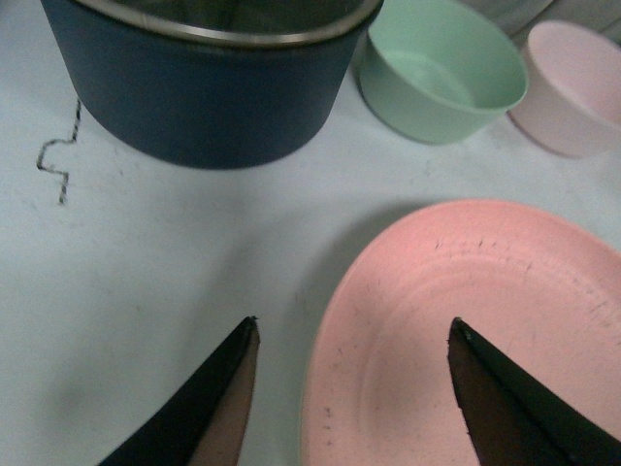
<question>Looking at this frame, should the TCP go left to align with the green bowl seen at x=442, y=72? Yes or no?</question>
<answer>no</answer>
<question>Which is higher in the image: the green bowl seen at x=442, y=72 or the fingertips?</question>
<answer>the green bowl seen at x=442, y=72</answer>
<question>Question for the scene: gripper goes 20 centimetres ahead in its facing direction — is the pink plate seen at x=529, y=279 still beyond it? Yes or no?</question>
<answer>no</answer>
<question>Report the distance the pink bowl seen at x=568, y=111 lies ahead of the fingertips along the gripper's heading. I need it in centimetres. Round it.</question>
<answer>around 21 centimetres</answer>
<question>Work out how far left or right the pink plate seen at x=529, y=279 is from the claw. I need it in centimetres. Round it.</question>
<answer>right 12 centimetres</answer>
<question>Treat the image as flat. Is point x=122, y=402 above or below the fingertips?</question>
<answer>below</answer>
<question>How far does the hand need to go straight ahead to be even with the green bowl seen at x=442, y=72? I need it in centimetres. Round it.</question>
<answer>around 26 centimetres</answer>
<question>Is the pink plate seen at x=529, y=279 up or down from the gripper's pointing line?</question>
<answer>down</answer>
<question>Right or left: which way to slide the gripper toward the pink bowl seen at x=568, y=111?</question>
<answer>right</answer>
